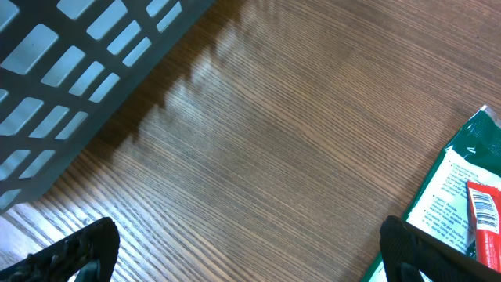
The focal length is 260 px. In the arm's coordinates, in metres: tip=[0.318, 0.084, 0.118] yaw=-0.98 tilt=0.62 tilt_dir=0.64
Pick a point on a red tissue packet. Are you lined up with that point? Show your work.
Red tissue packet: pixel (484, 199)
Spot straight below the gripper: (255, 202)
Offset right in the image ~ 0.180 m
Offset up in the image ~ 0.007 m
Image right, in the arm's axes = (cos(yaw), sin(yaw)) = (cos(-0.98), sin(-0.98)) = (0.557, -0.830)
Image up, in the arm's axes = (-sin(yaw), cos(yaw)) = (0.830, 0.557)
Move = offset right * image right + offset up * image up = 0.180 * (0.557, -0.830) + 0.007 * (0.830, 0.557) = (0.106, -0.146) m
Goal = tip + move = (0.318, 0.084) + (0.106, -0.146) = (0.424, -0.062) m
Length of the move = sqrt(0.106**2 + (-0.146)**2) = 0.180 m
Lined up (within 0.02 m)? 0.180 >= 0.02, so no
